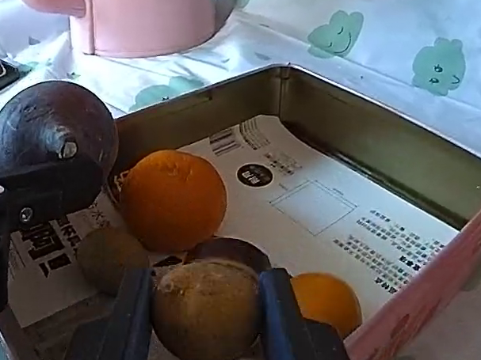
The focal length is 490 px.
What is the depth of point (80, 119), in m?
0.17
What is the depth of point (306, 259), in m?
0.21
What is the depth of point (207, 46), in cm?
41.7
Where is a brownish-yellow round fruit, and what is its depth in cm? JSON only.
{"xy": [207, 309], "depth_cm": 10.9}
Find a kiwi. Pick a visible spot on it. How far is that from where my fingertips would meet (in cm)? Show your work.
Where the fingertips would meet: at (205, 291), depth ≈ 12.9 cm
Kiwi: at (112, 258), depth ≈ 18.6 cm
Forward = object depth − fingertip depth = 18.6 − 12.9 = 5.7 cm
Right of the fingertips ≈ -3.6 cm
Down from the fingertips ≈ 0.3 cm
Distance = √(forward² + right² + down²) = √(5.7² + (-3.6)² + 0.3²) = 6.7 cm
